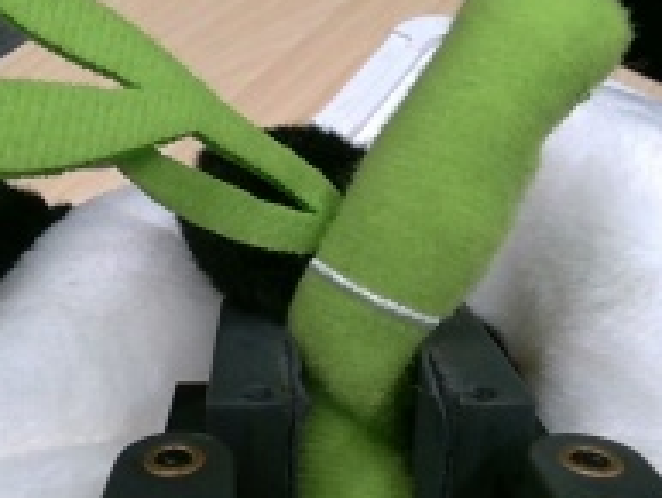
**Question:** How far back from the lens is the point at (279,273)? A rough figure will do.
**Answer:** About 10 cm.

**Question:** Not the pixel distance, the real one: how far is the point at (344,286) from the point at (186,194)? A rough figure will do.
**Answer:** About 2 cm.

**Question:** i need the depth for the point at (341,303)
A rough figure will do.
**Answer:** About 9 cm.

**Question:** Check whether the distance from the camera to the point at (306,300) is below 21 cm.
**Answer:** Yes.

